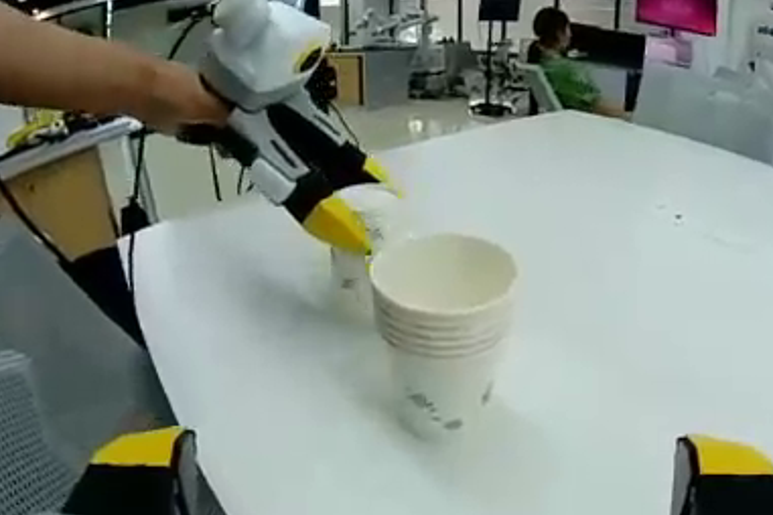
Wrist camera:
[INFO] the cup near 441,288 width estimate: 60 mm
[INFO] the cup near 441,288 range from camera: 217 mm
